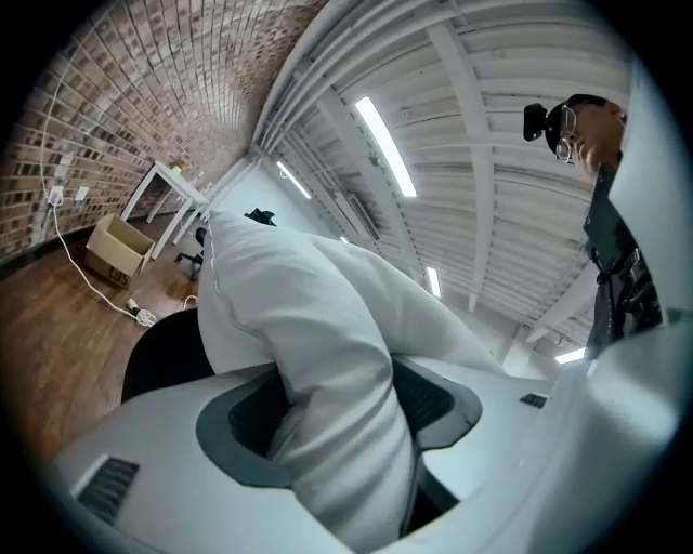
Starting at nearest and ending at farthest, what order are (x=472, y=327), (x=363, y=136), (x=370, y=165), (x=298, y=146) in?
(x=363, y=136)
(x=370, y=165)
(x=298, y=146)
(x=472, y=327)

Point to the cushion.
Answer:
(325, 380)

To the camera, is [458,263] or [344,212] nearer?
[458,263]

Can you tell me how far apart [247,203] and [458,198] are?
5.050 m

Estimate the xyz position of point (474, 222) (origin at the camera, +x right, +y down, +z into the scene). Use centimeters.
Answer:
(193.5, -80.8, 203.4)

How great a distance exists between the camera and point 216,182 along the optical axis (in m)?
3.448

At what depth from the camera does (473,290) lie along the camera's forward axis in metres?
3.051

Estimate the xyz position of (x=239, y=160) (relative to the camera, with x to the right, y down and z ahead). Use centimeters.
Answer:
(-305.8, -331.4, 362.4)

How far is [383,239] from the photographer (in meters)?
4.669

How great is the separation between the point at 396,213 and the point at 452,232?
3.675 feet

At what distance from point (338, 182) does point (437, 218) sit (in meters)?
2.364

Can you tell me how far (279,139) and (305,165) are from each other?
814mm

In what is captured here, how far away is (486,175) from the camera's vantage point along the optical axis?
1210mm

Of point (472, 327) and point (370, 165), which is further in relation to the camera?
point (472, 327)

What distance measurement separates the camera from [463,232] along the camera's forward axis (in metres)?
2.354

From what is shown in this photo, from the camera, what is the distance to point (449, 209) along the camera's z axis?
7.256ft

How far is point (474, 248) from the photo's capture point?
2.440 m

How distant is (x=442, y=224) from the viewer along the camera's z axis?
260.3 centimetres
